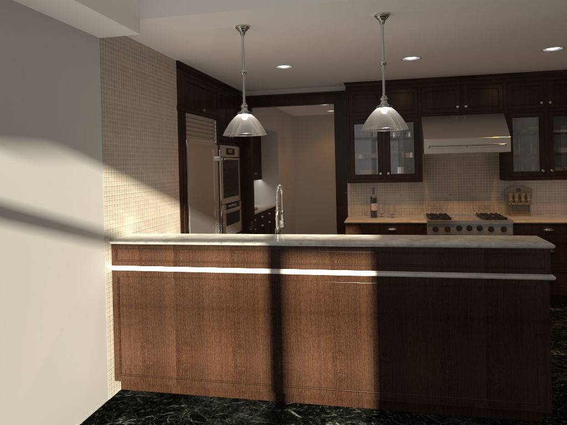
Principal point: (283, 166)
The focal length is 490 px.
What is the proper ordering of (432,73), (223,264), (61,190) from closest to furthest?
(61,190) < (223,264) < (432,73)

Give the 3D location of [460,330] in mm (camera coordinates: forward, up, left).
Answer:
(2969, -999, -1075)

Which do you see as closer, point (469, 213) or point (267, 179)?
point (469, 213)

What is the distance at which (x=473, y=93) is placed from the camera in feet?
19.0

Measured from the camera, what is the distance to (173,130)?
448 cm

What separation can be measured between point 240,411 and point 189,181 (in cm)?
228

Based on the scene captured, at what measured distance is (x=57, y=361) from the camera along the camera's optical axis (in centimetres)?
285

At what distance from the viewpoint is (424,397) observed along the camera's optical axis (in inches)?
118

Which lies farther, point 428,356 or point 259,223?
point 259,223

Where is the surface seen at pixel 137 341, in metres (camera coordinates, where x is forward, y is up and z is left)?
(3.41, -1.22, 1.02)

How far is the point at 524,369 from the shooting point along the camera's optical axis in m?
2.90

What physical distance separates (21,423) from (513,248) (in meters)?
2.89

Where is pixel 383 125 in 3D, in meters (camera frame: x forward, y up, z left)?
(3.17, 0.26, -0.65)

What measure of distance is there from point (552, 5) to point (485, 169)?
311 centimetres

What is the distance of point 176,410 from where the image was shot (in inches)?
125

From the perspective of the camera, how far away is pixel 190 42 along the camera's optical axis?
3.95 metres

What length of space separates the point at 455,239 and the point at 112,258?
2.31 meters

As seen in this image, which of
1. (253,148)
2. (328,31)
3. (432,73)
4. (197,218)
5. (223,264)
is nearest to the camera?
(223,264)

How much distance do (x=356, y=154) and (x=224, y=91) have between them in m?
1.80

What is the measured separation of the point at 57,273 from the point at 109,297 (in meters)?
0.60

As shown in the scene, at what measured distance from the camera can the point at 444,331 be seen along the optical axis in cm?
299

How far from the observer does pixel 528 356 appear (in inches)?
114

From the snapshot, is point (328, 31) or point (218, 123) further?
point (218, 123)
